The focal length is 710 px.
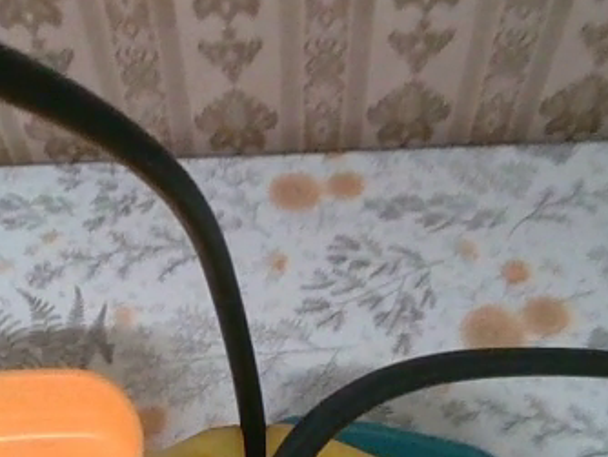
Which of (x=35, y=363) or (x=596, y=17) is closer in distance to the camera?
(x=35, y=363)

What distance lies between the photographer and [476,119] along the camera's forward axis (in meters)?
0.59

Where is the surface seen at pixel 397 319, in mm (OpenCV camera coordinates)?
(63, 62, 500)

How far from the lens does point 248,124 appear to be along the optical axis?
58.2 cm

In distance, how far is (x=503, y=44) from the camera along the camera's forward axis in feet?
1.76

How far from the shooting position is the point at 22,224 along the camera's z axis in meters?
0.54

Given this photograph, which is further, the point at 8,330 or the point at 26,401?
the point at 8,330

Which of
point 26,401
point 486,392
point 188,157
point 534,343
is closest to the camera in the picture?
point 26,401

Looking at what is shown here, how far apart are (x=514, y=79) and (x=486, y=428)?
0.27 m

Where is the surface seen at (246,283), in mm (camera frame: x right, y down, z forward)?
(-42, 39, 515)

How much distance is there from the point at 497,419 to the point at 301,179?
0.23 m

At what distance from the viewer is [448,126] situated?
1.971 feet

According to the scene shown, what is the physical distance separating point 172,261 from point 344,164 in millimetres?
162

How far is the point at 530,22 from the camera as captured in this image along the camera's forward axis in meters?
0.52

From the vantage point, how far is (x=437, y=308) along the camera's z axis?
506mm

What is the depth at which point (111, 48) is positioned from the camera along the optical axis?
1.676 feet

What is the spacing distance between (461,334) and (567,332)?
0.07 m

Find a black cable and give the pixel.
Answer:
(204, 232)
